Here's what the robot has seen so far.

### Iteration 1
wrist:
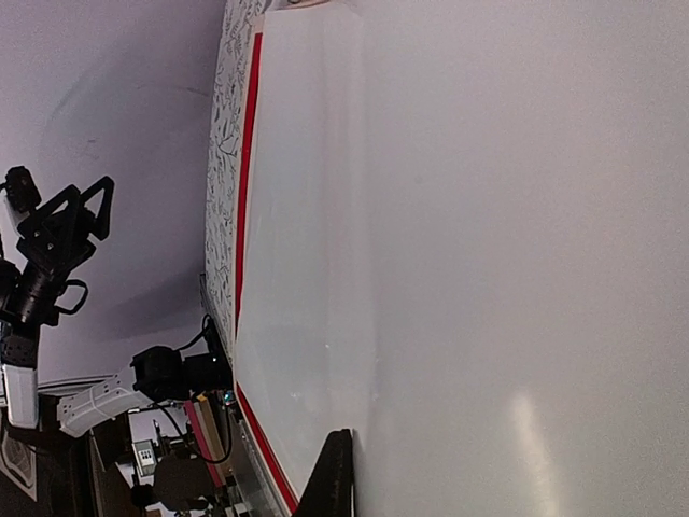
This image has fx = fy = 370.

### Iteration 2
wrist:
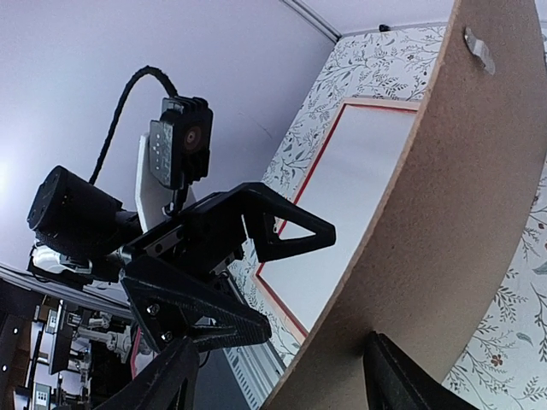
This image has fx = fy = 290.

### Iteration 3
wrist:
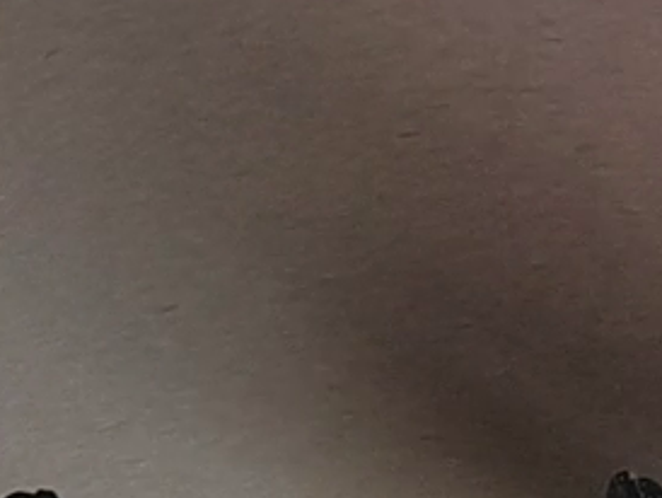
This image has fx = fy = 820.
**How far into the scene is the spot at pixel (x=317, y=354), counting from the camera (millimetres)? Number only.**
177

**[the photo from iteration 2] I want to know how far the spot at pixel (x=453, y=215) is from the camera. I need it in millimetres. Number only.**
92

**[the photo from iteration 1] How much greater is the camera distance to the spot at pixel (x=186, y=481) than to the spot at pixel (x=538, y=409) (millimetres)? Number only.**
2310

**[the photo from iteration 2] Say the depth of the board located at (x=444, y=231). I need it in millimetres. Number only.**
92

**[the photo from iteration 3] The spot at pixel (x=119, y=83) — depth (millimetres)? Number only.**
184

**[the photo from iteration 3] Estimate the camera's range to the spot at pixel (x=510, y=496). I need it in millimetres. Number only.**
172

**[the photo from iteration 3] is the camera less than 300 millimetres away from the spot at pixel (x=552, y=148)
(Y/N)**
Y

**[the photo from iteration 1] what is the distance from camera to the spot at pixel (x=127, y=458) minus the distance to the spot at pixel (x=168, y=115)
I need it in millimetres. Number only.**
2466

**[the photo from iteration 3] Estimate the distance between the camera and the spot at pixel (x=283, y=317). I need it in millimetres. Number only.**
178

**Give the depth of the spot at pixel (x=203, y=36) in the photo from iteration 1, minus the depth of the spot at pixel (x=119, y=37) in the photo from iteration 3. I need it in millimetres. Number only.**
300

